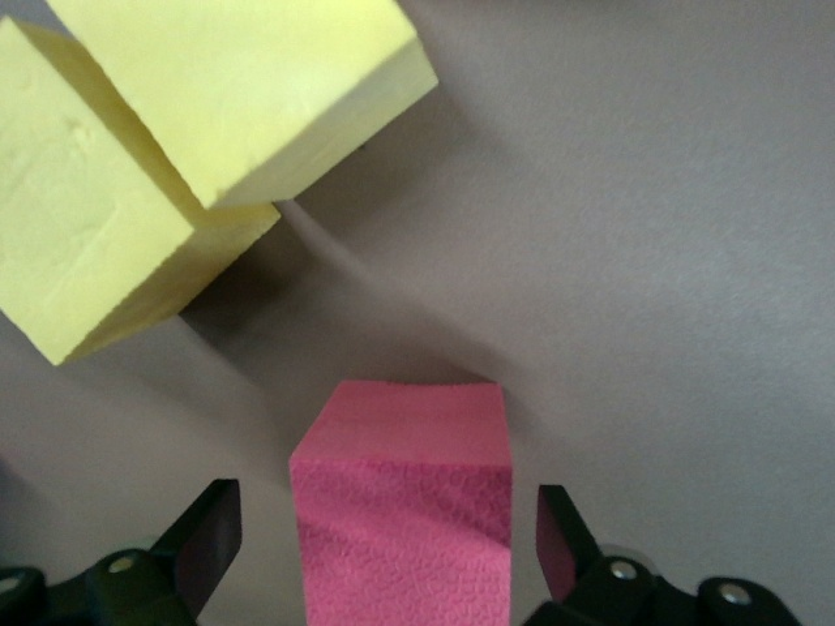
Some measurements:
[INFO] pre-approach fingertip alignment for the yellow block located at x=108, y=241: 0.068 metres left, 0.085 metres up
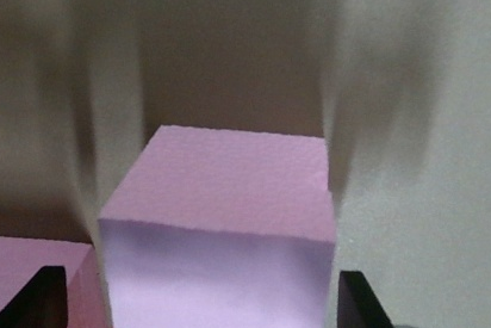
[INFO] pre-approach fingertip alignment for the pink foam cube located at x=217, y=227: 0.007 metres right, 0.041 metres up
